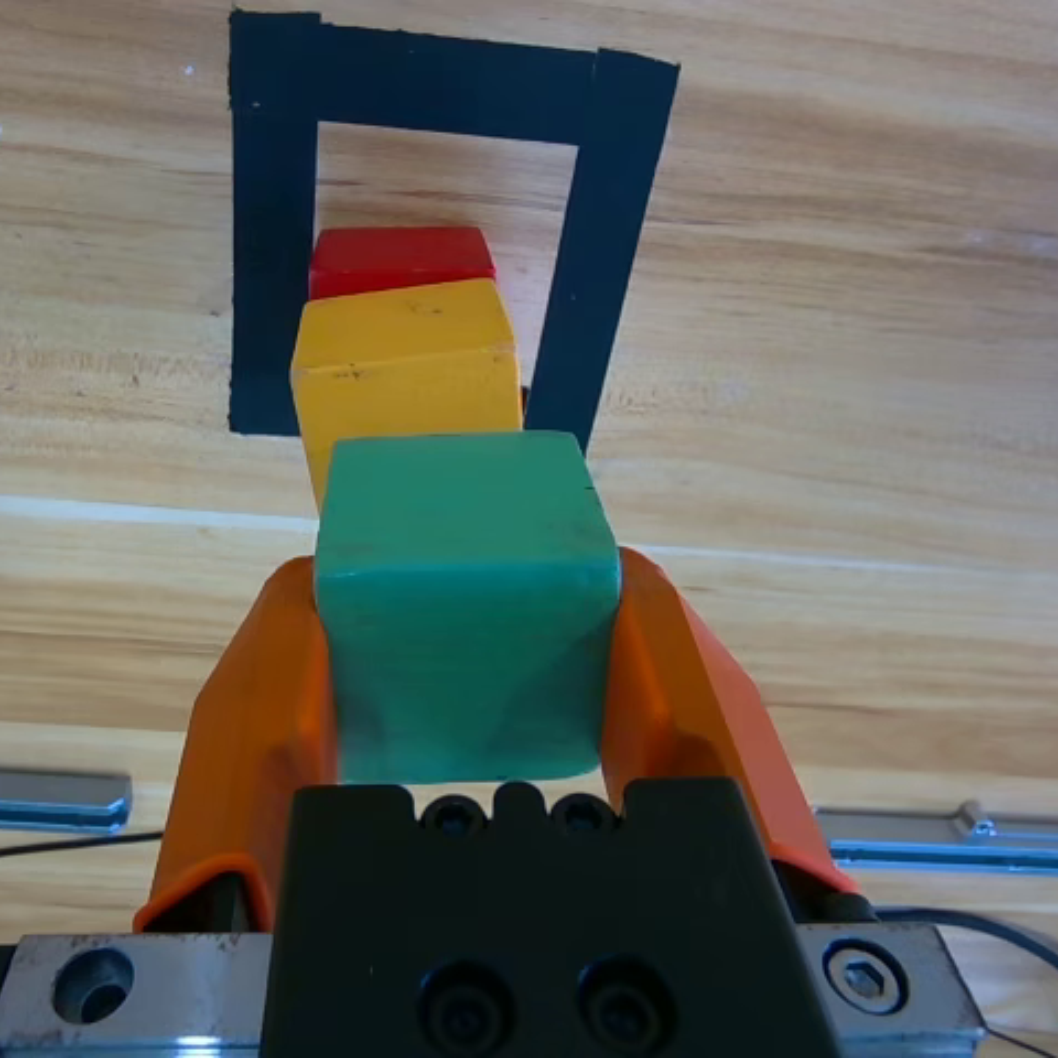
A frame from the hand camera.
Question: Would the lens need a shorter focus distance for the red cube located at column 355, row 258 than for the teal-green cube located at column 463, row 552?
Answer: No.

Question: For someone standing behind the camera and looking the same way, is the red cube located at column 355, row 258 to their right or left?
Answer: Left.

